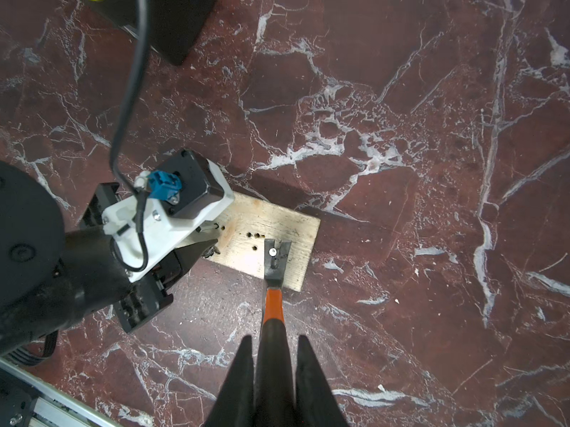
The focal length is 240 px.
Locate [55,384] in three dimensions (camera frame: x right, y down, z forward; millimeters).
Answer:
(-333, 231, 334)

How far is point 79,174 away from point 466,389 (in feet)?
1.843

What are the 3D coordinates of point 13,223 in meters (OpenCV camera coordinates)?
(-0.095, 0.003, 0.079)

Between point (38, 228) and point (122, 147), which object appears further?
point (122, 147)

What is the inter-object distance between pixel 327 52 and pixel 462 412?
43.4 centimetres

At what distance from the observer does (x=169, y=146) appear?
31.8 cm

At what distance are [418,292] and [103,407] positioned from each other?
447 mm

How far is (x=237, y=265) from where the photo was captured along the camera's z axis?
27.2 cm

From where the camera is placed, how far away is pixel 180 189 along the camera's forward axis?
137mm

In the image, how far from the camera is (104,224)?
16.6 centimetres

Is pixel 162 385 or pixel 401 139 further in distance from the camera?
pixel 162 385

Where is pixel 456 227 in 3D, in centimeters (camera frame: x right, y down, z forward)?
(20.0, 1.5, 29.2)

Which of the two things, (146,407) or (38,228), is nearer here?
(38,228)

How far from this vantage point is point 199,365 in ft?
1.039

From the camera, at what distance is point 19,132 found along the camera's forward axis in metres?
0.336

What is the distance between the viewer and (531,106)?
0.935 ft

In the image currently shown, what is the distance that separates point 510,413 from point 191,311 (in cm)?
39.3

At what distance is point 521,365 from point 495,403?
5.0 centimetres

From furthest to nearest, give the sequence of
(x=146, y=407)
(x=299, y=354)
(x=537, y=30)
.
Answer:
(x=146, y=407) > (x=537, y=30) > (x=299, y=354)

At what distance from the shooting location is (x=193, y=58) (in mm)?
315

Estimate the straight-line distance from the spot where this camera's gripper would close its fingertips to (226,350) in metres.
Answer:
0.258

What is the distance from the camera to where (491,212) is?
0.949 ft

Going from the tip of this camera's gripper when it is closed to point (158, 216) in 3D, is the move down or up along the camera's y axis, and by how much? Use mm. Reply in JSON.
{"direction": "up", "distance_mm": 48}

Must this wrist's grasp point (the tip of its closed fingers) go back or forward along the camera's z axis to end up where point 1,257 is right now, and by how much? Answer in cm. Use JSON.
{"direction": "back", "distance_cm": 2.2}

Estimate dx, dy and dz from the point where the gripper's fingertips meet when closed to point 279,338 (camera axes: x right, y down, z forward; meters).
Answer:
(0.002, -0.006, -0.005)

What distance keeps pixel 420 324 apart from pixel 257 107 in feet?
1.049

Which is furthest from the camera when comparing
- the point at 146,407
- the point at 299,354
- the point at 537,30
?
the point at 146,407
